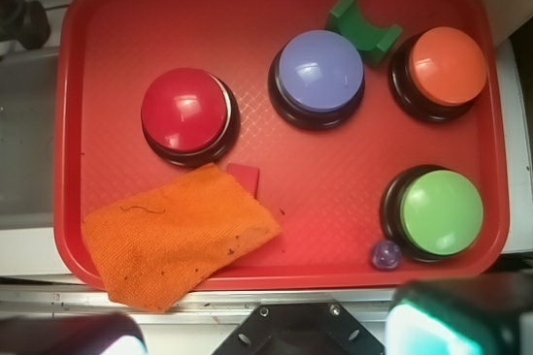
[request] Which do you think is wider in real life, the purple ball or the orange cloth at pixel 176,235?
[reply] The orange cloth
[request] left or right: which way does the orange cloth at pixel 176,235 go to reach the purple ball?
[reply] Right
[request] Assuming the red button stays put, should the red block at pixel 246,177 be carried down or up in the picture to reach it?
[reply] Up
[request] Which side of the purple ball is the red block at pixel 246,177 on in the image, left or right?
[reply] Left
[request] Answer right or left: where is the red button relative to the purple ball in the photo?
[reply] Left
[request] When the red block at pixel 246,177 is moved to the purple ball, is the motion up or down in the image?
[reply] Down
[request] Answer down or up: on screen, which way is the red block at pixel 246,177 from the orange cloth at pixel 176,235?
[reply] Up
